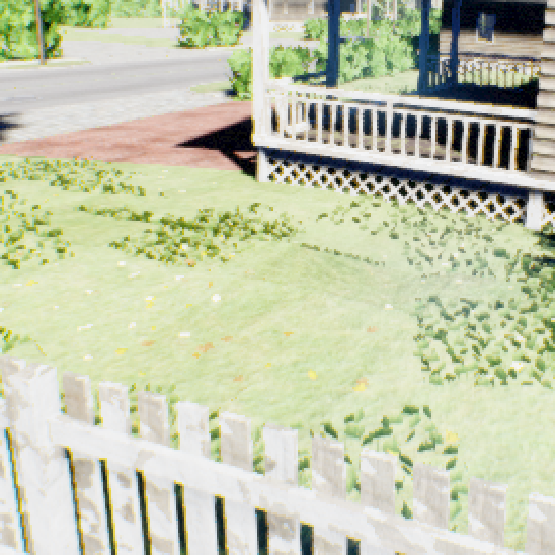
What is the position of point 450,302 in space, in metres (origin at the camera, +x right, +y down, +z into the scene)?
(1.59, 0.23, 5.82)

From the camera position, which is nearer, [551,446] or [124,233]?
[551,446]

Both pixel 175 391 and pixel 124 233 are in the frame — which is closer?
pixel 175 391

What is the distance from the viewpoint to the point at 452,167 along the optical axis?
967 centimetres

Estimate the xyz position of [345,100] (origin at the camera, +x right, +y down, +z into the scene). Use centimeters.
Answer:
(260, -679, 2410)

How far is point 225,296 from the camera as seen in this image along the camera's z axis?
6539 mm

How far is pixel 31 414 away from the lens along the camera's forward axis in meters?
3.02

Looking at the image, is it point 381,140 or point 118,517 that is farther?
point 381,140

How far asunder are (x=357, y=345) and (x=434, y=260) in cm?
336

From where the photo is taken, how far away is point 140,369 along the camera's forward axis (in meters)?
5.48

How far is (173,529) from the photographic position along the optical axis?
2.98 metres

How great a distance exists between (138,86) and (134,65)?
7.85 metres

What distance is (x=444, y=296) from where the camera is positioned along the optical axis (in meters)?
6.09

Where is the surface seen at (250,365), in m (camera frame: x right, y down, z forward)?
(-0.16, 0.64, 5.29)

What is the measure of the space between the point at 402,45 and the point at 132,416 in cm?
3386

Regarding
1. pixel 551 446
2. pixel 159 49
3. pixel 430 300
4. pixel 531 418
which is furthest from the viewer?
pixel 159 49

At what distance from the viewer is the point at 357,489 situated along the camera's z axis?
3.92m

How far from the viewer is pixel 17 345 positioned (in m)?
6.03

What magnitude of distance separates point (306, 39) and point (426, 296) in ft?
188

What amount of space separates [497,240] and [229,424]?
7015 mm

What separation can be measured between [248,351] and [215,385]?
49 centimetres

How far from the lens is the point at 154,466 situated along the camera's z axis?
283 cm

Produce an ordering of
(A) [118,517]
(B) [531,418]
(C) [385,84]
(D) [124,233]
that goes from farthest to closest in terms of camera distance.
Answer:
(C) [385,84], (D) [124,233], (B) [531,418], (A) [118,517]
